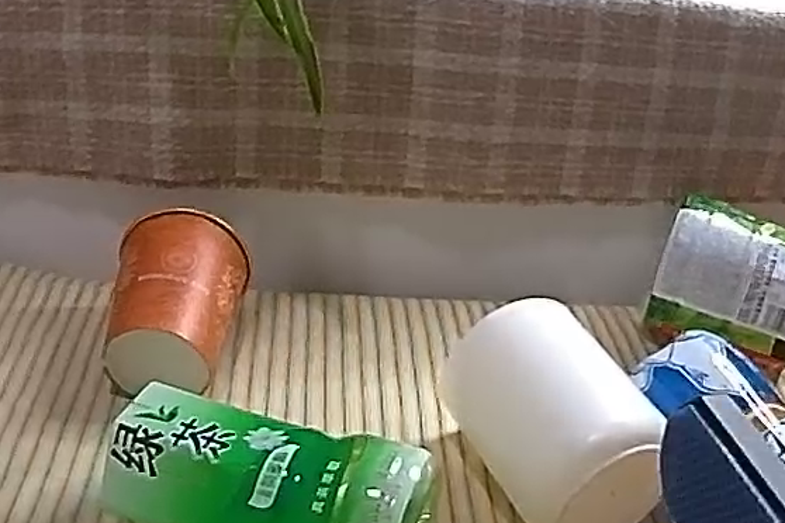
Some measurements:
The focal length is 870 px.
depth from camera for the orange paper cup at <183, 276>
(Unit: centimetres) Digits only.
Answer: 42
